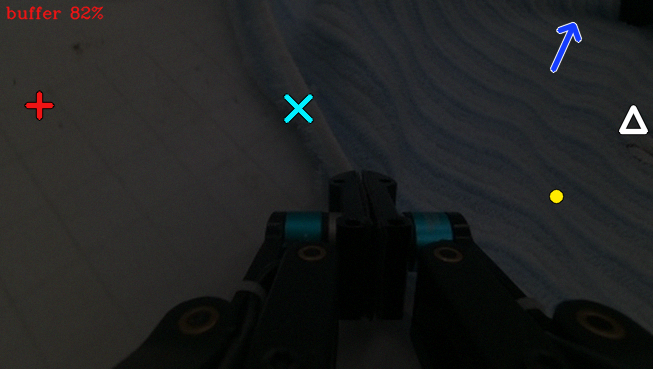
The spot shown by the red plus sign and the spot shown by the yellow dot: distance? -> around 8.0 in
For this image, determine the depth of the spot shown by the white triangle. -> around 6.1 in
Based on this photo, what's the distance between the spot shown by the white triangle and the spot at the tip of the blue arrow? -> around 2.8 in
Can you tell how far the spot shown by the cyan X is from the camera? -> around 5.0 in
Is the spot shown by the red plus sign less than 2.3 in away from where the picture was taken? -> nope
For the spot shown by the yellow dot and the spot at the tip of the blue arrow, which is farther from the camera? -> the spot at the tip of the blue arrow
